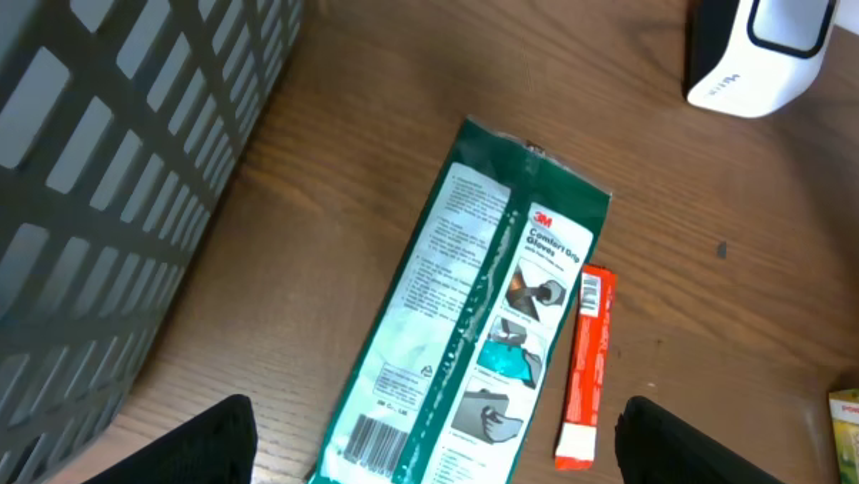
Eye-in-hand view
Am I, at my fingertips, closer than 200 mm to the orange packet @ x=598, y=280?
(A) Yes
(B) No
B
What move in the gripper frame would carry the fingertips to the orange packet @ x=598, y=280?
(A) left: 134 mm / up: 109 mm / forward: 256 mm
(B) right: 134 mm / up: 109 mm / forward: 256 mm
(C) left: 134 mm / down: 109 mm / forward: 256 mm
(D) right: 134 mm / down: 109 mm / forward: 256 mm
D
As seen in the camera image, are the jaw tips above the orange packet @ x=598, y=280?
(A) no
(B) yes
A
